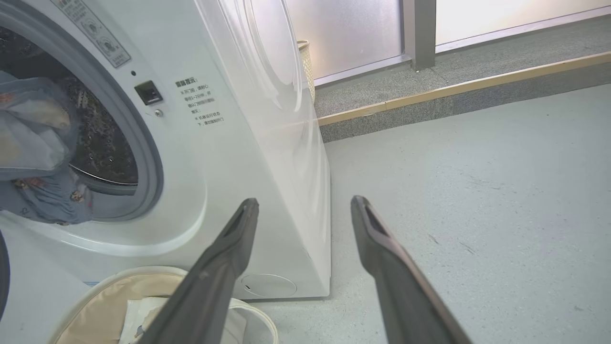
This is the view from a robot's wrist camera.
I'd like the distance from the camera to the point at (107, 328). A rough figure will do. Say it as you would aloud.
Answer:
Forty-three centimetres
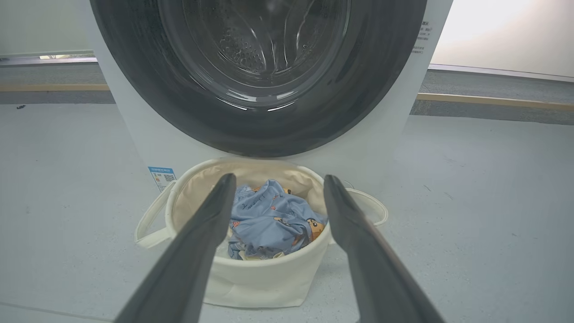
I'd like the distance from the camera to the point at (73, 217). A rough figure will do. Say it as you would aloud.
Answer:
Sixty centimetres
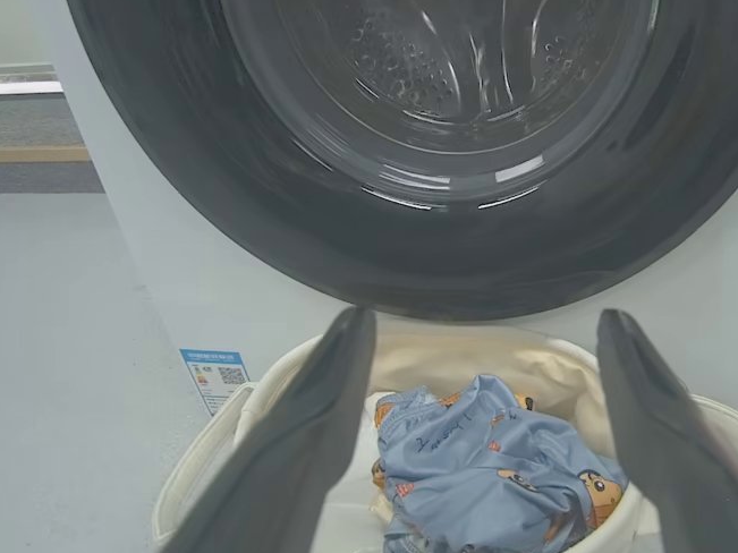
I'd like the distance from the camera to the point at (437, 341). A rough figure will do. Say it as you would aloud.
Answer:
Fifty-two centimetres
